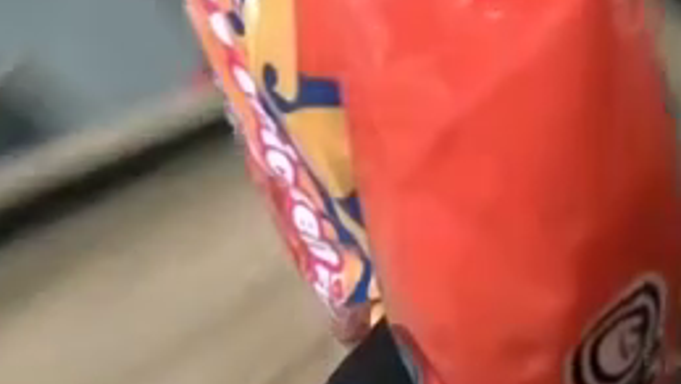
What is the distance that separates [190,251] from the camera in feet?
1.597

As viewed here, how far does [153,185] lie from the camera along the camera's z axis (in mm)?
505

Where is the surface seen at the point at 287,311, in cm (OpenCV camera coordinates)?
(-2.8, 6.7, 48.6)

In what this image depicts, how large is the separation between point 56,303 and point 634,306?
0.415m

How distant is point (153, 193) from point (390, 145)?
45.8 centimetres

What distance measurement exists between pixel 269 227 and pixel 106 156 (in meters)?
0.103

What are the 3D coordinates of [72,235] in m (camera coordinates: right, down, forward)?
(-0.140, 0.023, 0.464)

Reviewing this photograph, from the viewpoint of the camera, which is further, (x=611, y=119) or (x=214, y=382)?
(x=214, y=382)

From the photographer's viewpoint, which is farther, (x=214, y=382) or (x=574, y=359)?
(x=214, y=382)

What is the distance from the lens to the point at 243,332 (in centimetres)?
46.7

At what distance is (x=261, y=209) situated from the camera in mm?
527

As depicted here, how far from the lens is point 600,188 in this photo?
5.3 centimetres

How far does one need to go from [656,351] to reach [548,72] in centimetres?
2.4

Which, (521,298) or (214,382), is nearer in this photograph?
(521,298)

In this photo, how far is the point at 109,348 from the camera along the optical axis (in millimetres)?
433

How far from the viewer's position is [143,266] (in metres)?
0.469

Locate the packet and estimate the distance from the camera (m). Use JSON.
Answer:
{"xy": [453, 193], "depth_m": 0.055}

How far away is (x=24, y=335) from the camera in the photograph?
42.1cm
